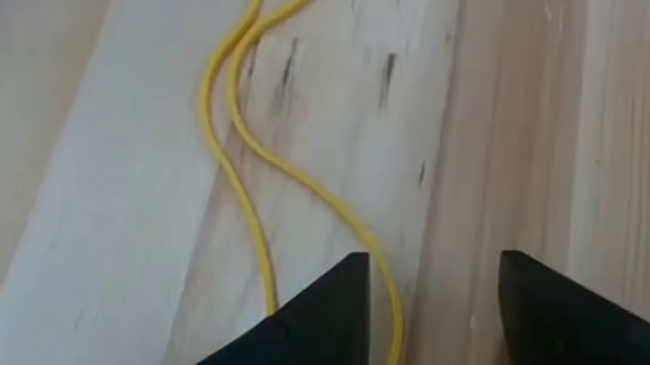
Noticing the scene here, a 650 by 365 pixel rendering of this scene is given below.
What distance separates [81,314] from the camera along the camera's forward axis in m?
0.131

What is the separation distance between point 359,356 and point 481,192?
0.055 m

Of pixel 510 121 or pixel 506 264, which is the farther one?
pixel 510 121

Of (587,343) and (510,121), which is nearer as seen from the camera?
(587,343)

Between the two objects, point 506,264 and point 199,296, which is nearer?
point 506,264

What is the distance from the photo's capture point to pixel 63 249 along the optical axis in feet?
0.448

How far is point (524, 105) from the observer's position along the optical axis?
0.423 ft

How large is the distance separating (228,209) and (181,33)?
53 mm

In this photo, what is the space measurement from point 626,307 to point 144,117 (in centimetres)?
12.8

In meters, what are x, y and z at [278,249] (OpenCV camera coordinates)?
(-0.011, 0.016, 0.128)

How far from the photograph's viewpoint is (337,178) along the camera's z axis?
0.431 feet

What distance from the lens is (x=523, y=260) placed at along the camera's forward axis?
9.6cm

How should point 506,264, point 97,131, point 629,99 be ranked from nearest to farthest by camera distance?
point 506,264 → point 629,99 → point 97,131

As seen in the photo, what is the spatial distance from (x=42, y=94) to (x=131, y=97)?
2.5 centimetres

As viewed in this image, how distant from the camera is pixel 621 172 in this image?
120mm

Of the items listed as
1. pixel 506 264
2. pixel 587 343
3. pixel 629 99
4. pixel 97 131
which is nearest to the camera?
pixel 587 343

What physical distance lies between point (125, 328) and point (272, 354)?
0.247ft

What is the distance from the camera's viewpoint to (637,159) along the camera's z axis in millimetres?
120

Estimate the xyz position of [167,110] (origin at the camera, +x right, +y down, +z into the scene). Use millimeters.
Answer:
(-41, -19, 144)

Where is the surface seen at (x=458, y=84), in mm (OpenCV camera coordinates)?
(35, -26, 134)

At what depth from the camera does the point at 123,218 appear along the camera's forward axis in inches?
5.38

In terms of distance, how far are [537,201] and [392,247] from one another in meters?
0.037

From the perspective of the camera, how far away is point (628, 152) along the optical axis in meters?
0.121
